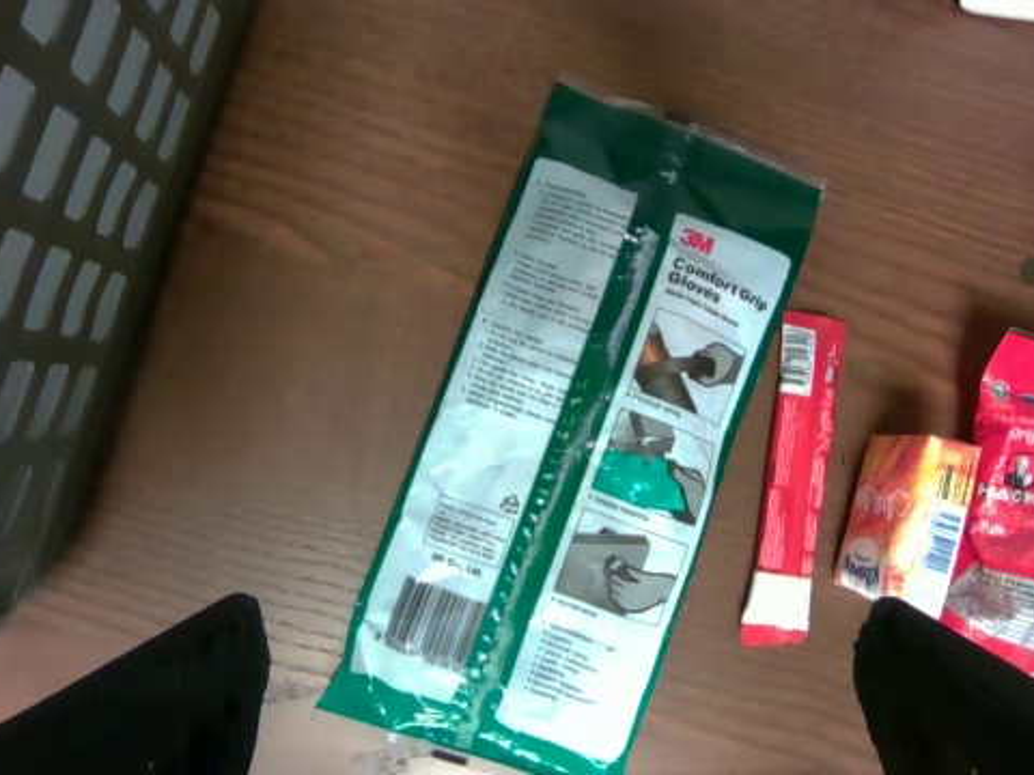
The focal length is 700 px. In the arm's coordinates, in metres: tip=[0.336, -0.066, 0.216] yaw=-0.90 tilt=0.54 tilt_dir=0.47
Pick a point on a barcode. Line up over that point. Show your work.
Barcode: at (434, 623)
Spot straight below the gripper: (495, 499)
Error right in the picture: about -0.025 m
Error up in the picture: about -0.053 m
Picture right, in the arm's axes = (cos(yaw), sin(yaw)) = (cos(-0.90), sin(-0.90)) = (0.622, -0.783)
Picture up, in the arm's axes = (-sin(yaw), cos(yaw)) = (0.783, 0.622)
Move = error right * picture right + error up * picture up = -0.025 * (0.622, -0.783) + (-0.053) * (0.783, 0.622) = (-0.057, -0.013) m
New position = tip + move = (0.336, -0.066) + (-0.057, -0.013) = (0.279, -0.079) m
Distance to move = sqrt((-0.057)^2 + (-0.013)^2) = 0.058 m
Lined up before the move (within 0.02 m)? 0.058 >= 0.02, so no
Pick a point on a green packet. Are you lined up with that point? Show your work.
Green packet: at (531, 573)
Spot straight below the gripper: (495, 499)
Error right in the picture: about 0.017 m
Error up in the picture: about -0.032 m
Picture right, in the arm's axes = (cos(yaw), sin(yaw)) = (cos(-0.90), sin(-0.90)) = (0.622, -0.783)
Picture up, in the arm's axes = (-sin(yaw), cos(yaw)) = (0.783, 0.622)
Move = error right * picture right + error up * picture up = 0.017 * (0.622, -0.783) + (-0.032) * (0.783, 0.622) = (-0.014, -0.033) m
New position = tip + move = (0.336, -0.066) + (-0.014, -0.033) = (0.322, -0.099) m
Distance to move = sqrt((-0.014)^2 + (-0.033)^2) = 0.036 m
Lined up (within 0.02 m)? 0.036 >= 0.02, so no
